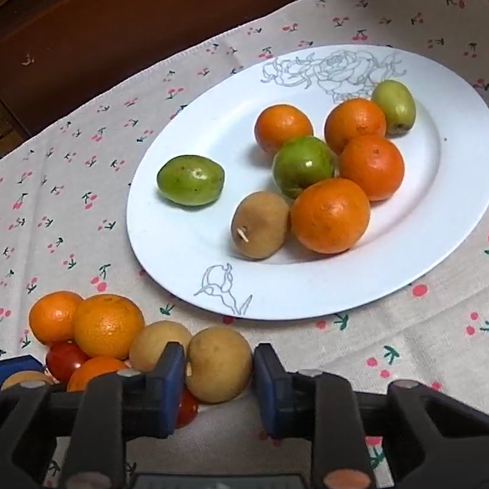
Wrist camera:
### Measuring horizontal pixel position from the image's left edge, is the green fruit at (191, 179) nearer to that edge than the orange at (333, 211)?
1. yes
2. no
1

### Leave the leftmost of the two items and take the other. Which one gets taken, the green fruit at (191, 179) or the orange at (333, 211)?
1. the green fruit
2. the orange
2

### In a per-half count of items, which half's total, right or left, does the white plate at (451, 152) add to?
1. left
2. right
2

